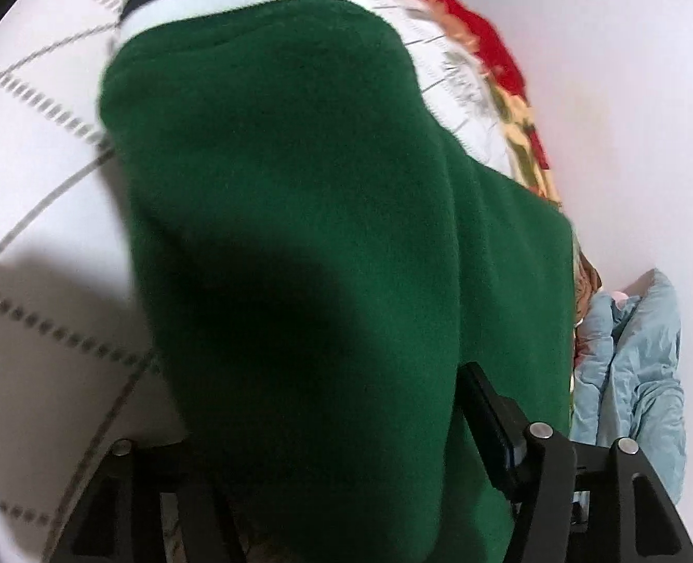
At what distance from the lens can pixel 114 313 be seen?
7.1 cm

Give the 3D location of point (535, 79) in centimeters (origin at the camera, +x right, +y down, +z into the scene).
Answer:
(68.7, -77.6, 87.0)

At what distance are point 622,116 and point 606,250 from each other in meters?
0.52

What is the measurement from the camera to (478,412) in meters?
0.09

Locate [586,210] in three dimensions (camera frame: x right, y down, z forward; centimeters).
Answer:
(87.1, -27.1, 91.0)

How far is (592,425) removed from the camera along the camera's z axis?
0.54 meters

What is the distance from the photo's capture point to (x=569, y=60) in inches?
29.73

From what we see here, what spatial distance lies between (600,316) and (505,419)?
0.94 meters

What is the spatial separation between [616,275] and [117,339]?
52.88 inches

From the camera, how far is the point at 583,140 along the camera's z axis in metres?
0.84

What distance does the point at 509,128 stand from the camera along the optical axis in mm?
529

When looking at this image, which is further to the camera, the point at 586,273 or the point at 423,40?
the point at 586,273

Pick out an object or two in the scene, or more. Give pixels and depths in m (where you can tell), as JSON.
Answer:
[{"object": "white wall", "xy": [657, 138]}, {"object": "light blue garment", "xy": [631, 362], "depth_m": 0.605}, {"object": "thick green fleece garment", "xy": [331, 221]}]

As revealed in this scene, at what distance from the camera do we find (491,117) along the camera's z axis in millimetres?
436

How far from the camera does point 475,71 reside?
0.43 m

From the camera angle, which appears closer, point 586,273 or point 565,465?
point 565,465

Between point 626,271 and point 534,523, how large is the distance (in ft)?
4.23

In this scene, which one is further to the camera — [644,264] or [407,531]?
[644,264]
